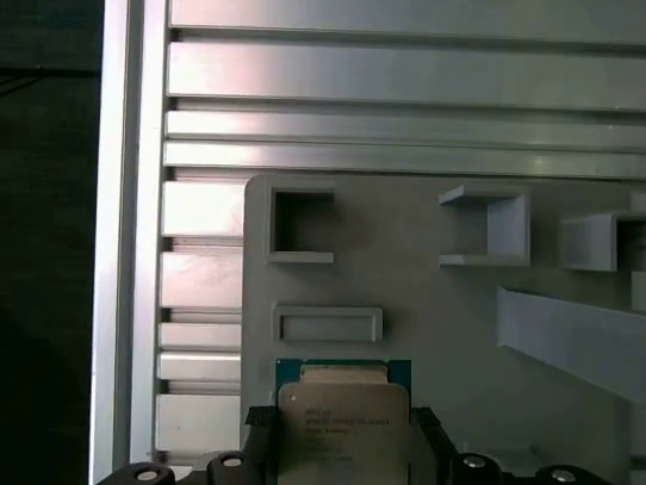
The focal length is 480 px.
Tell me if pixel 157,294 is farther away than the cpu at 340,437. yes
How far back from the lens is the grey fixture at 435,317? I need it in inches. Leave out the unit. 10.3
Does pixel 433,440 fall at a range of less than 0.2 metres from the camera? yes
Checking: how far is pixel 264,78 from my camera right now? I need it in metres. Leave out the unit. 0.267
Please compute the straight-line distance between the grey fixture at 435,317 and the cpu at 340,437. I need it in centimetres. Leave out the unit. 12.7
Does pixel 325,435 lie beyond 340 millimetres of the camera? no
